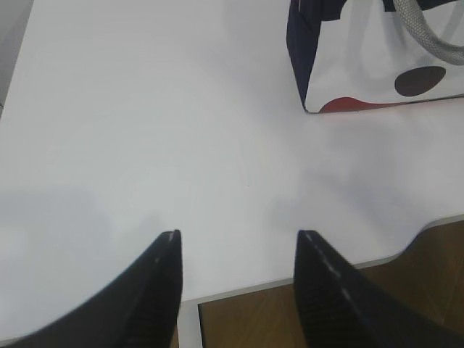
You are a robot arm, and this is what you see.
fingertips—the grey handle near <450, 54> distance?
The fingertips are 28.3 centimeters from the grey handle near <450, 54>.
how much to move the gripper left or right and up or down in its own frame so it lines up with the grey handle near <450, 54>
The sideways and vertical offset from the gripper's axis to the grey handle near <450, 54> is 17.7 centimeters right and 5.3 centimeters up.
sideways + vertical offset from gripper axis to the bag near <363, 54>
To center the bag near <363, 54> on the tool axis, the gripper moves 12.0 centimeters right and 5.0 centimeters up.
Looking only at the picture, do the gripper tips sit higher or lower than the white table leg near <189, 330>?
The gripper tips are higher in the picture.
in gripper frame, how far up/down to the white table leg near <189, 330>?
For the arm to point straight at the white table leg near <189, 330>, its up/down shift in the gripper's frame is 17.5 centimeters down.
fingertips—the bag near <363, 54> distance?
The fingertips are 29.1 centimeters from the bag near <363, 54>.
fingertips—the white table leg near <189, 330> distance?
The fingertips are 23.0 centimeters from the white table leg near <189, 330>.
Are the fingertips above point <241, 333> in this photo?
Yes.
